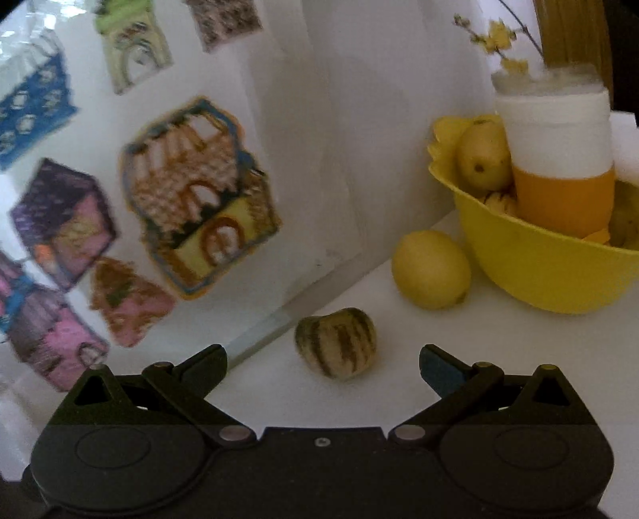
**After trading the spots of the striped fruit at [335, 343] and the lemon, which way would the striped fruit at [335, 343] have moved in the picture, right or left?
Options: right | left**
right

**If this image were rotated a full 360 degrees, on which side of the striped fruit at [335, 343] would the lemon be, right or left?
Options: right | left**
right

**For the part of the yellow bowl at [538, 279] to be deleted by the crop, which half of the frame should be trimmed off, left or right?
Options: right | left**
right

